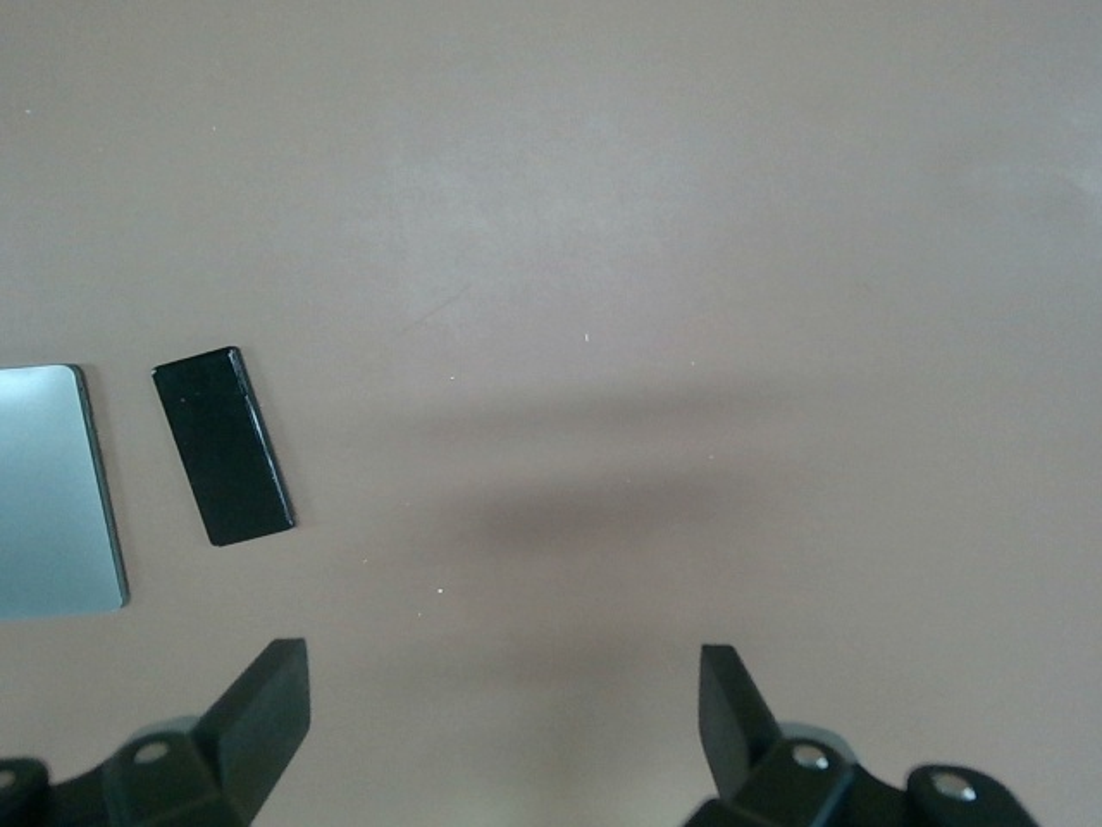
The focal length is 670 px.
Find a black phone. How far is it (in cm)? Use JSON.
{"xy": [204, 388], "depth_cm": 54.3}
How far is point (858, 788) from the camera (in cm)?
10.2
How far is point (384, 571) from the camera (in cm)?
57.9
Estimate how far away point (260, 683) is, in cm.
12.8
